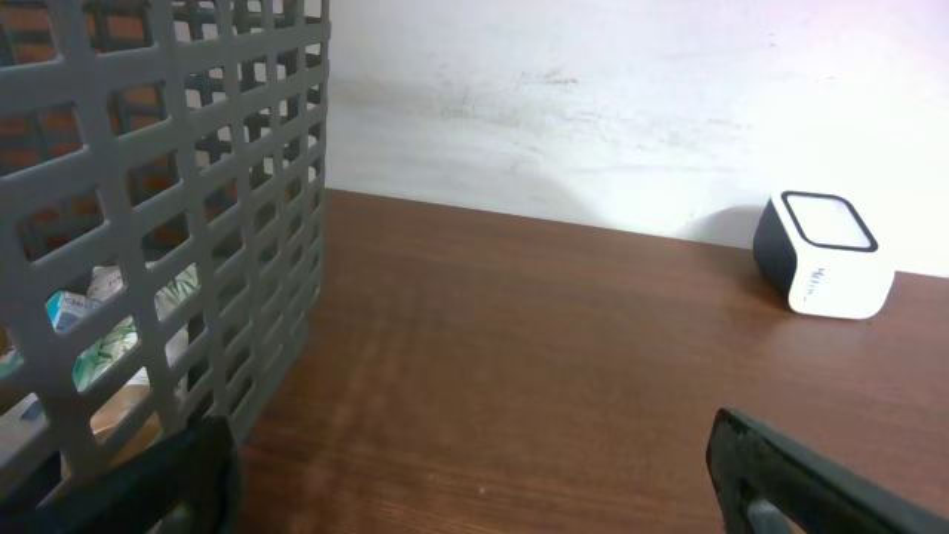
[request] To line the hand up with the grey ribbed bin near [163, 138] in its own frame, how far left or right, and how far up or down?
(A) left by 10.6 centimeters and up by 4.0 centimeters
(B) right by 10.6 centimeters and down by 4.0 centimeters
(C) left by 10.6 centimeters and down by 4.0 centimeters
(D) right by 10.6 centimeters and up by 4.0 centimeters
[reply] A
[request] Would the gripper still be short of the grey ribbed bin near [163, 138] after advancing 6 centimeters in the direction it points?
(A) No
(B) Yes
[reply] B
